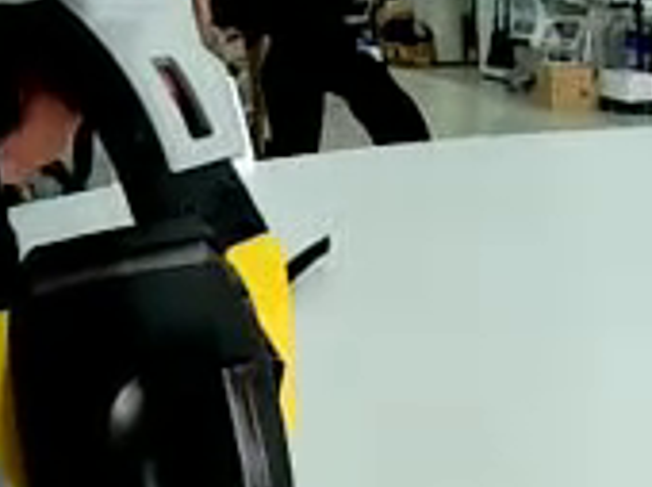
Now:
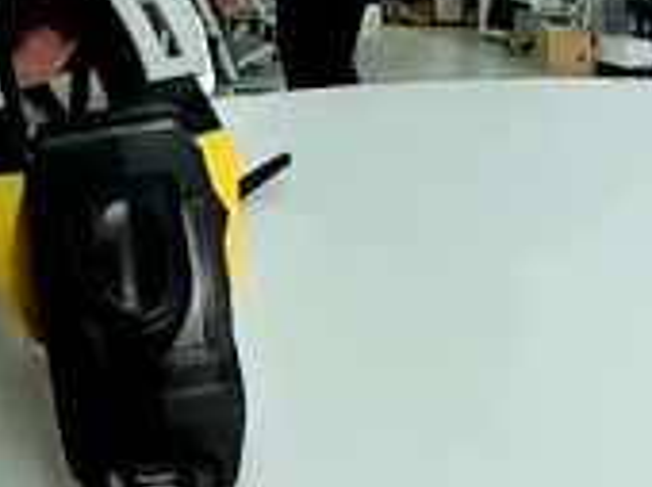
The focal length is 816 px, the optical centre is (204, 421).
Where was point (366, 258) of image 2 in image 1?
[416, 367]
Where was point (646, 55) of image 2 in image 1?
[647, 88]
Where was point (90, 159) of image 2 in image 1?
[93, 307]
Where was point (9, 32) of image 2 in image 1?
out of view
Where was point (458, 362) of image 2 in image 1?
out of view
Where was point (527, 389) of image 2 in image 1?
out of view
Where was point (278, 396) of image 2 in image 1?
out of view
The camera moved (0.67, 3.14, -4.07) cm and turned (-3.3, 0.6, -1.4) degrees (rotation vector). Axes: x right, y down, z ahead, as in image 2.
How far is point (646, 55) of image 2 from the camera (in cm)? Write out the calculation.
Match in image 1: (647, 88)
Lens distortion: too large to triangulate
Estimated depth ≈ 367.6 cm
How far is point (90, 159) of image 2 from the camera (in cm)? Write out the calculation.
Match in image 1: (93, 307)
Lens distortion: too large to triangulate
Estimated depth ≈ 17.6 cm
